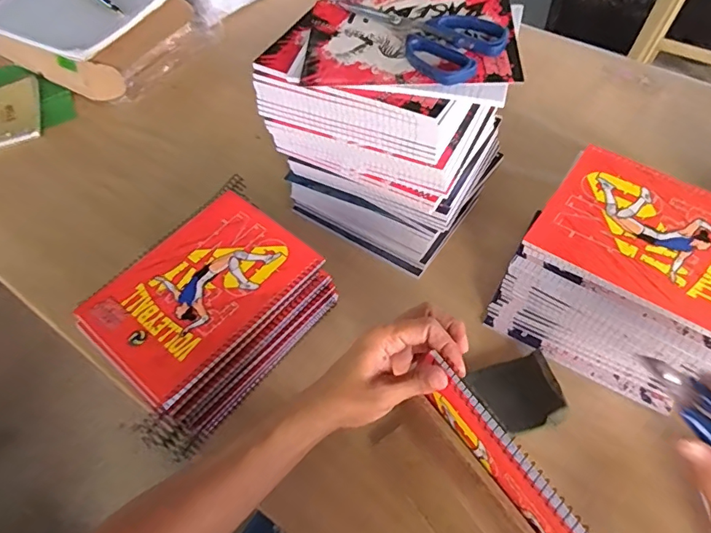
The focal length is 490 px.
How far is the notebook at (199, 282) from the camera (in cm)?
48.3
